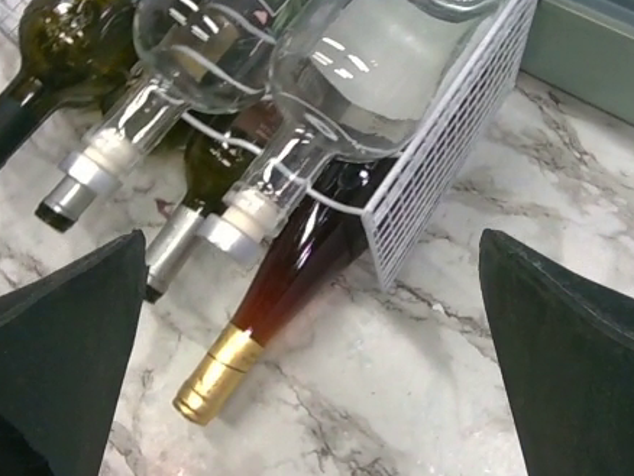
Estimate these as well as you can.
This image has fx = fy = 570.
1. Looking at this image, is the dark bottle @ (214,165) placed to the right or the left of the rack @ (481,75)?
left
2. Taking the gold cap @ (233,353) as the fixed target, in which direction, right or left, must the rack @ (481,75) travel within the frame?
left
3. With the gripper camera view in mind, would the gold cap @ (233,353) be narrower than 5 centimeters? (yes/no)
yes
